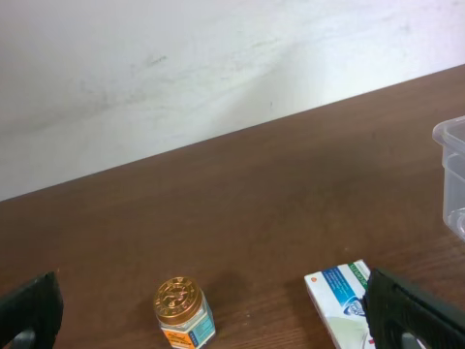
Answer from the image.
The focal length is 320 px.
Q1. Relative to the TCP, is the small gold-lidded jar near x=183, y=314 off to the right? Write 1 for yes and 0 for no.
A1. 0

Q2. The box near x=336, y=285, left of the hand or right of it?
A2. Right, as far as I can tell.

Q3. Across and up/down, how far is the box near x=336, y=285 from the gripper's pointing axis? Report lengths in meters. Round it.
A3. It's 0.10 m to the right and 0.11 m down.

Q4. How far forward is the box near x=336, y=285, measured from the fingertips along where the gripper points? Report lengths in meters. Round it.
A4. Roughly 0.11 m ahead of the tips.

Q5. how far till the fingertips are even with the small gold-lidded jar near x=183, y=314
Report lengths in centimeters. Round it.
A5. Roughly 9 cm.

